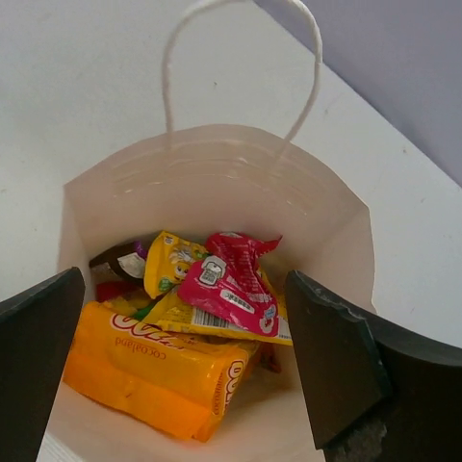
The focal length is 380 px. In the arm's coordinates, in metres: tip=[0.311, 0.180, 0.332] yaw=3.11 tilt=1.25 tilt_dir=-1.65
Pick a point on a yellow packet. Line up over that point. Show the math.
Yellow packet: pixel (174, 382)
Where the gripper would land: (163, 329)
Gap right in the picture ≈ 0.008 m
Gap up in the picture ≈ -0.039 m
Picture right, in the arm's axes = (cos(yaw), sin(yaw)) = (cos(3.11), sin(3.11)) = (-1.000, 0.032)
Picture up, in the arm's axes = (-sin(yaw), cos(yaw)) = (-0.032, -1.000)
Move = gap right * picture right + gap up * picture up = 0.008 * (-1.000, 0.032) + (-0.039) * (-0.032, -1.000) = (-0.007, 0.039) m
Target = tip + move = (0.311, 0.180) + (-0.007, 0.039) = (0.304, 0.219) m
Distance to move = sqrt((-0.007)^2 + 0.039^2) = 0.040 m
Already lined up (within 0.02 m)? 0.040 >= 0.02, so no
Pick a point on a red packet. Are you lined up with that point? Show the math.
Red packet: pixel (221, 284)
Where the gripper would land: (163, 329)
Gap right in the picture ≈ 0.048 m
Gap up in the picture ≈ 0.039 m
Picture right, in the arm's axes = (cos(yaw), sin(yaw)) = (cos(3.11), sin(3.11)) = (-1.000, 0.032)
Picture up, in the arm's axes = (-sin(yaw), cos(yaw)) = (-0.032, -1.000)
Move = gap right * picture right + gap up * picture up = 0.048 * (-1.000, 0.032) + 0.039 * (-0.032, -1.000) = (-0.049, -0.037) m
Target = tip + move = (0.311, 0.180) + (-0.049, -0.037) = (0.262, 0.143) m
Distance to move = sqrt((-0.049)^2 + (-0.037)^2) = 0.061 m
Lined up (within 0.02 m)? 0.061 >= 0.02, so no
